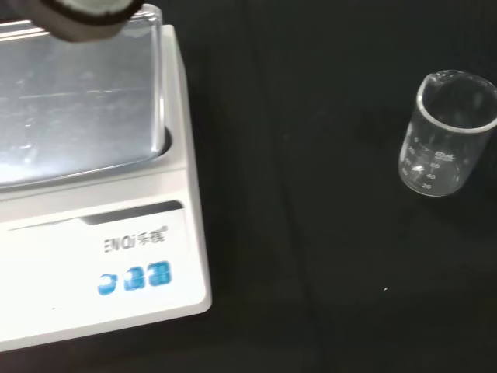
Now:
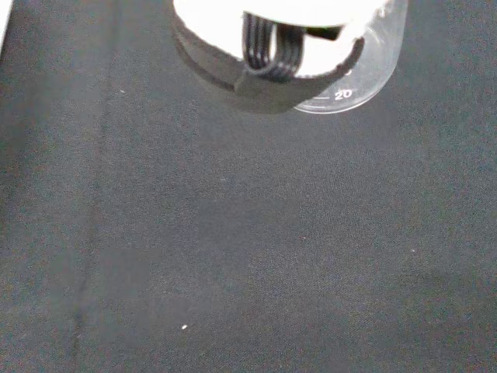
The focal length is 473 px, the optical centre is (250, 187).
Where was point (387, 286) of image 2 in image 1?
out of view
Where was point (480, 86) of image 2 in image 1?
out of view
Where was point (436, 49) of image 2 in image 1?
out of view
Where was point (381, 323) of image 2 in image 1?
out of view
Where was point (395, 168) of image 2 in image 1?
out of view
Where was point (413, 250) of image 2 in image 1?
out of view
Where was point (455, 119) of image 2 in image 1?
out of view
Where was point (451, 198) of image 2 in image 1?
out of view
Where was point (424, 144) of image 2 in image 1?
out of view
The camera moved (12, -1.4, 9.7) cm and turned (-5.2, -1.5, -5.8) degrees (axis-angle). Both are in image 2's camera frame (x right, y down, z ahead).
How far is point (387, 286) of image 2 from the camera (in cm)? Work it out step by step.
Match in image 1: out of view, so can't triangulate
Depth: about 22.6 cm
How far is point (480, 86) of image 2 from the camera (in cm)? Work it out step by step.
Match in image 1: out of view, so can't triangulate
Depth: about 28.2 cm
